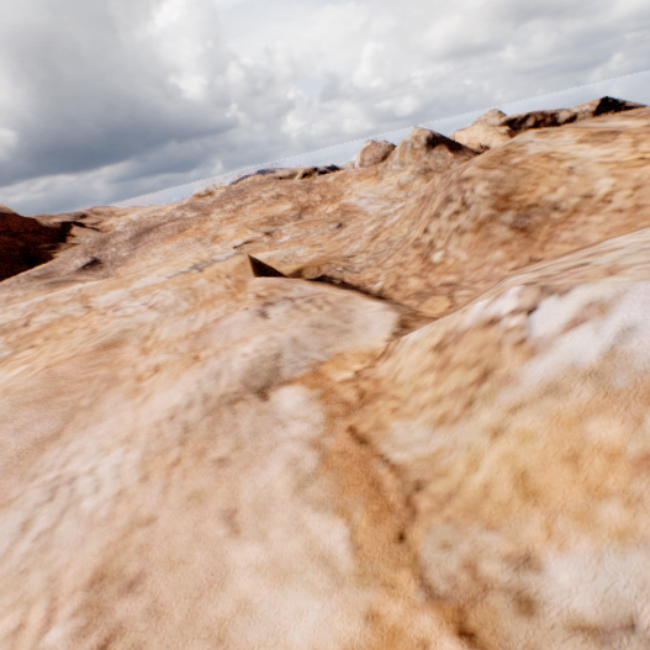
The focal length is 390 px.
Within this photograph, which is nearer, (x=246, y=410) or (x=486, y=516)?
(x=486, y=516)

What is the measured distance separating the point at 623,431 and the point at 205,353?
14.2 ft

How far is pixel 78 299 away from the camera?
8.51 m

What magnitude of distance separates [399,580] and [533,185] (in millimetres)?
5943

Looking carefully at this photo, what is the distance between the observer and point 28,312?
8131mm

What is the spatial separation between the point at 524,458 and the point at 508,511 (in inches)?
12.5

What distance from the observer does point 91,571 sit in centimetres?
261

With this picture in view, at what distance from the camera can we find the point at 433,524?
230 centimetres

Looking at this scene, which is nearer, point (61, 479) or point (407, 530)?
point (407, 530)

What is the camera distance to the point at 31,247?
1152 inches

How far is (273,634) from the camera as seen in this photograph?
2108 mm

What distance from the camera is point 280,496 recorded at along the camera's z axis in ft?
9.27

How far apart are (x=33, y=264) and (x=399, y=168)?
24.7 meters

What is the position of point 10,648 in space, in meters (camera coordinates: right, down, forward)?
(-1.86, 1.92, 2.28)

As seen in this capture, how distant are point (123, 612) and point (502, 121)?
67.4m

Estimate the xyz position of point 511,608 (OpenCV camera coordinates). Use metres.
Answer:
(0.93, 1.42, 1.92)

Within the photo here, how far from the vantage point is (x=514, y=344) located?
284 centimetres

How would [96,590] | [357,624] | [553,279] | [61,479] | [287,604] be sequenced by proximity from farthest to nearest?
[61,479] > [553,279] > [96,590] > [287,604] > [357,624]

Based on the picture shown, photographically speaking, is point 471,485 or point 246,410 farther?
point 246,410

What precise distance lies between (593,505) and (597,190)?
195 inches

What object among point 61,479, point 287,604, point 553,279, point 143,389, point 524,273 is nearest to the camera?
point 287,604

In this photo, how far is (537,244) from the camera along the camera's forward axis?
5393 mm

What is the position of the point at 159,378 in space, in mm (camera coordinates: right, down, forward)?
(-1985, 642, 4732)
